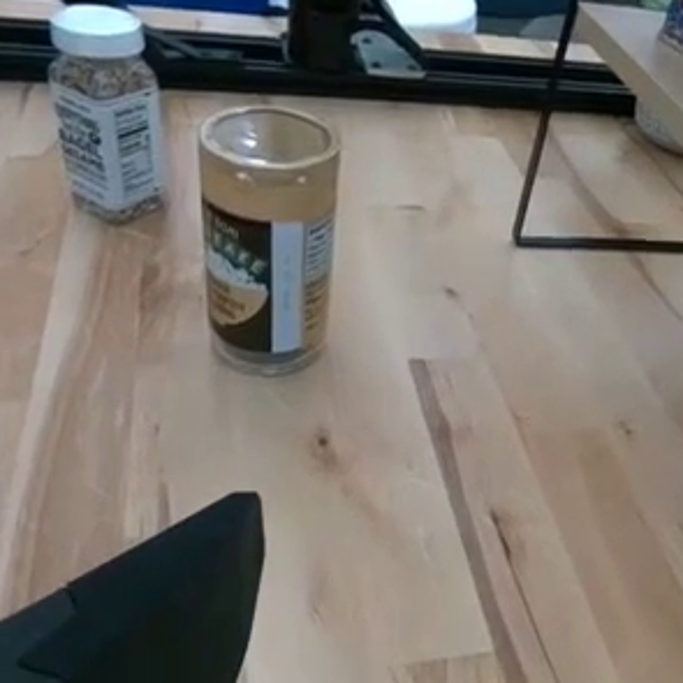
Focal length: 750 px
1. Could you tell me whether the tan-lidded jar at (267, 147) would fit into a gap 8.8 centimeters wide?
Yes.
2. Guess the length of the tan-lidded jar at (267, 147).
around 12.0 centimeters
3. How far off is the tan-lidded jar at (267, 147) from whoever took this picture?
Its depth is about 32.3 centimeters.
